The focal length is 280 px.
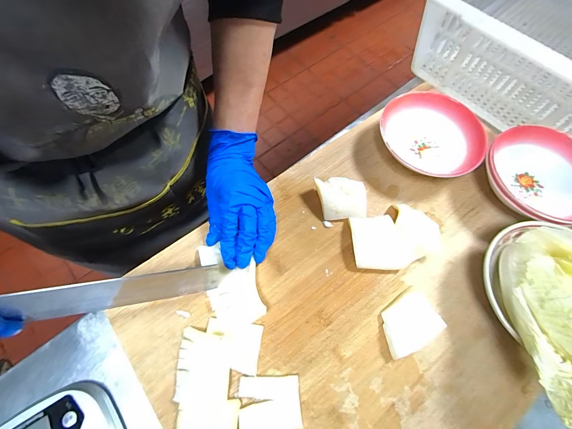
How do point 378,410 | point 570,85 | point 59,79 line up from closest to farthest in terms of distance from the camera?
point 59,79
point 378,410
point 570,85

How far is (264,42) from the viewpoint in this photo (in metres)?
0.32

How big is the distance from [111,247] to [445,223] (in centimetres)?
48.4

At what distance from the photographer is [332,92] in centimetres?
145.3

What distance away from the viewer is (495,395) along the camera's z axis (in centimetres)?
28.8

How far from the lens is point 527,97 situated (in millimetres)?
381

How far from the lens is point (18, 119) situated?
175 millimetres

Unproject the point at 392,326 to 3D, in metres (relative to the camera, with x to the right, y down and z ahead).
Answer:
(0.115, 0.121, 0.303)

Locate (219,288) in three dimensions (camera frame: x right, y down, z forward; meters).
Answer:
(-0.075, 0.084, 0.319)

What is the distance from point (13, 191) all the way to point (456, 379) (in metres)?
0.47

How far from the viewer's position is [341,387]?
289 mm

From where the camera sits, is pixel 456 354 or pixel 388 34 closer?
pixel 456 354

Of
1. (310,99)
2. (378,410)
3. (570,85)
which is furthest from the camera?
(310,99)

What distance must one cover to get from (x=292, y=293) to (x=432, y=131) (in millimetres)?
297

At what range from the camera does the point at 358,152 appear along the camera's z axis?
16.02 inches

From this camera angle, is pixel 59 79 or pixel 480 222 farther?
pixel 480 222

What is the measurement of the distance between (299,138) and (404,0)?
1019mm

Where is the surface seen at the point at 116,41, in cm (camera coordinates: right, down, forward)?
(-9.4, -9.6, 15.6)

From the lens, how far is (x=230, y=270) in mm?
328

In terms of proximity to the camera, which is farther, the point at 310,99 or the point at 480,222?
the point at 310,99

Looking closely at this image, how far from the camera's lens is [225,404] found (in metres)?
0.27

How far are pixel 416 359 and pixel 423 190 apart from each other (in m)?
0.21
